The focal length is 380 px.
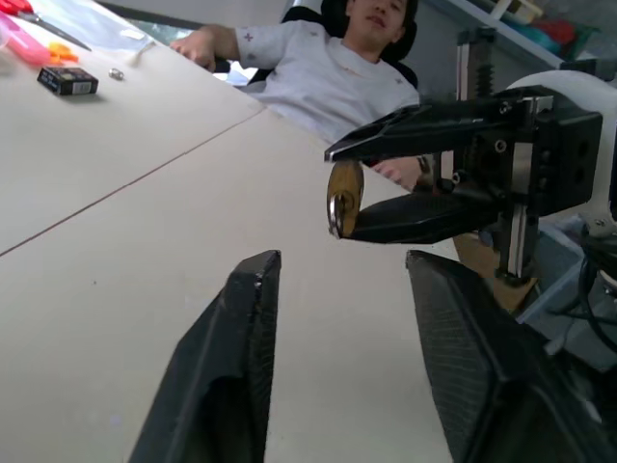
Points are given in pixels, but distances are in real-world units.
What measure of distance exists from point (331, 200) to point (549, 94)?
0.335 feet

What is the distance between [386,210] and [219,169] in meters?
0.305

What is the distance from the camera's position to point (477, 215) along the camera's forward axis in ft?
0.501

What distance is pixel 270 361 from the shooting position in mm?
77

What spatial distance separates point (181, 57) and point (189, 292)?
508 millimetres

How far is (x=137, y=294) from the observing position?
0.242m

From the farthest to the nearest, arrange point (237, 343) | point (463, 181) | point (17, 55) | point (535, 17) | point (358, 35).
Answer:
1. point (535, 17)
2. point (358, 35)
3. point (17, 55)
4. point (463, 181)
5. point (237, 343)

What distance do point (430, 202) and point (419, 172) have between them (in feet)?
2.300

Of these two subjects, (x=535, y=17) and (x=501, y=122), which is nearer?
(x=501, y=122)

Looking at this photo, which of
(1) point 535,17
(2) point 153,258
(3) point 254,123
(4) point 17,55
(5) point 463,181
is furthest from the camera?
(1) point 535,17

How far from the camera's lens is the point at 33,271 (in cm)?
21.9

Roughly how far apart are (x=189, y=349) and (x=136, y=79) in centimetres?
51.1

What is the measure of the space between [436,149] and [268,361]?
0.330 ft

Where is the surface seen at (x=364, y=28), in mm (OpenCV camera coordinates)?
(137, -498, 921)

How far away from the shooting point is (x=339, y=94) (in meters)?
0.919

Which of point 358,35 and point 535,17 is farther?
point 535,17

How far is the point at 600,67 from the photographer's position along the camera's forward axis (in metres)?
0.161

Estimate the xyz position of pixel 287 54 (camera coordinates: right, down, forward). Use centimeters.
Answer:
(-5.2, -44.8, 95.1)

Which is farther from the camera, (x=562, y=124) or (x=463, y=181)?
(x=463, y=181)

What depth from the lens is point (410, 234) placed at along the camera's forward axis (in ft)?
0.458

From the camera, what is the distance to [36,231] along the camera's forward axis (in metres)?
0.240

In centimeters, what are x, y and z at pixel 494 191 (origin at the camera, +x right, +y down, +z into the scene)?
(7.7, -1.7, 15.7)

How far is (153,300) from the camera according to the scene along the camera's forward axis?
0.244 meters
